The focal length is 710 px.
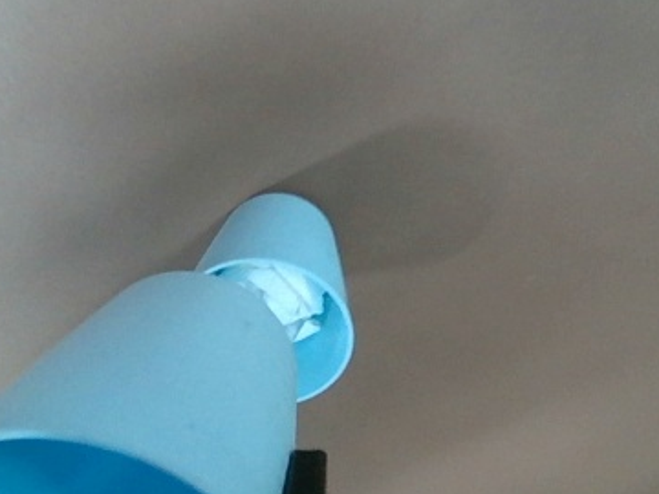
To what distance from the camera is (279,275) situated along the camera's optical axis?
0.899 feet

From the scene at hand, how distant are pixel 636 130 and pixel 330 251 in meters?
0.153

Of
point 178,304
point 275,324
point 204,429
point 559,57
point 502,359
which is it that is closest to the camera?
point 204,429

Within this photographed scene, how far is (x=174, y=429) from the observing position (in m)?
0.128

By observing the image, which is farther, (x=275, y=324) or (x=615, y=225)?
(x=615, y=225)

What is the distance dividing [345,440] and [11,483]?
267mm

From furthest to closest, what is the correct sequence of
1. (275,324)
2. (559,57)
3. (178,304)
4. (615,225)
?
(615,225)
(559,57)
(275,324)
(178,304)

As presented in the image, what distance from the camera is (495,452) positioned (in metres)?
0.427

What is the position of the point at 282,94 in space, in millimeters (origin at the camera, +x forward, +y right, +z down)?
(319, -21, -69)

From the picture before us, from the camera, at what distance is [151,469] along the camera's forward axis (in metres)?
0.196

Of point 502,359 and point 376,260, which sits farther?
point 502,359

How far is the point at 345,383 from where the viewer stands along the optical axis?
0.396 metres

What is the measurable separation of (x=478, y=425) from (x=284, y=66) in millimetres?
237

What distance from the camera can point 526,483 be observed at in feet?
1.439

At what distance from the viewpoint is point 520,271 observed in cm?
36.4

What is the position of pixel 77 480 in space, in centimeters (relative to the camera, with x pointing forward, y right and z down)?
(18.6, -6.6, 6.1)

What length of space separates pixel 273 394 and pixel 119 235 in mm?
215

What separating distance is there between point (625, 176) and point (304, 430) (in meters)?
0.223

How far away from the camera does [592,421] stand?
0.412 meters

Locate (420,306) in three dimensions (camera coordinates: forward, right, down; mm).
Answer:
(376, 48, 31)

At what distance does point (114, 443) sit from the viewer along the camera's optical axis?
119 mm

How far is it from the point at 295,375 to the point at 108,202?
190 mm

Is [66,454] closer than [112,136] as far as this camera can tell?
Yes
